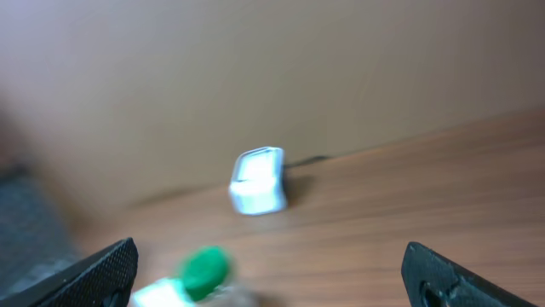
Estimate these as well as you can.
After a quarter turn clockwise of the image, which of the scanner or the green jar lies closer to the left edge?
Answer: The green jar.
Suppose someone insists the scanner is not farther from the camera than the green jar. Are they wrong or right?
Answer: Wrong.
